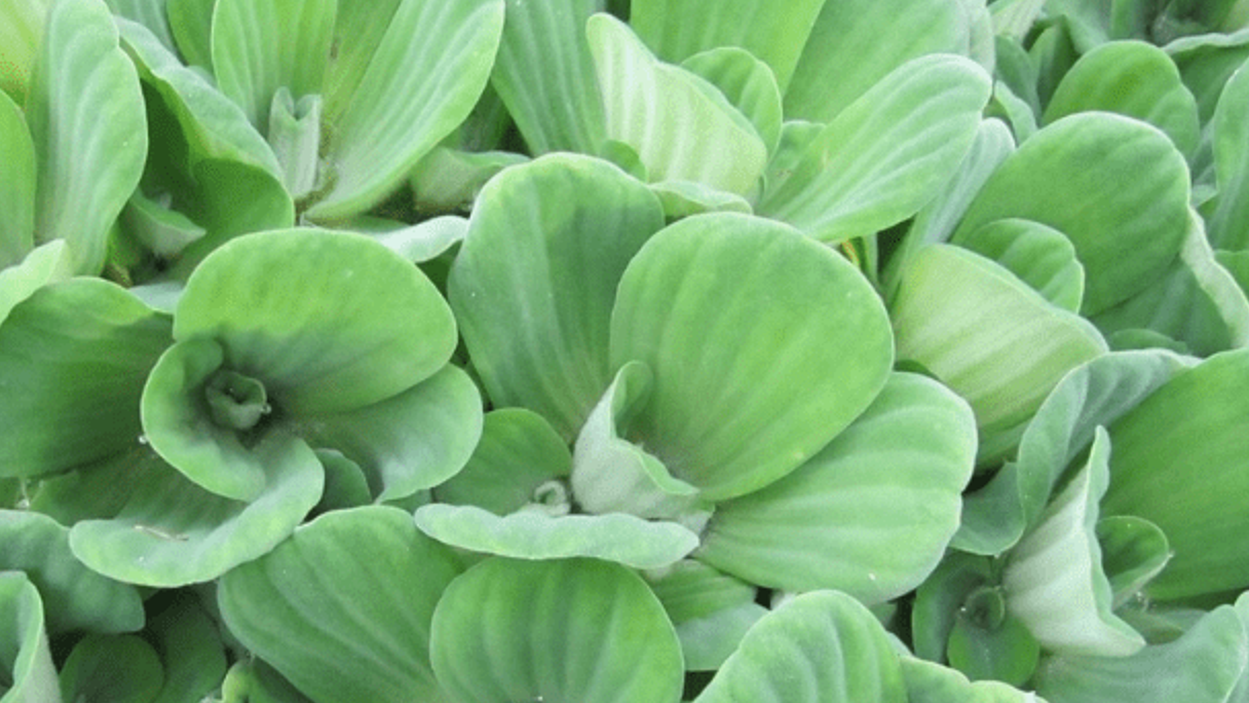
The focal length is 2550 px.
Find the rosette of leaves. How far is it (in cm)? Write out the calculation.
Location: (691, 393)
Endpoints: (452, 282), (954, 516)
Apparent size = sqrt((954 - 452)^2 + (516 - 282)^2) = 554 px
Real size: about 13.3 cm
Distance = focal length * real size / apparent size = 2550 * 13.3 / 554 = 61.2 cm
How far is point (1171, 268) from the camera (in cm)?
67.0
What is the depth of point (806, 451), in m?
0.61
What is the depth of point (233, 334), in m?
0.60
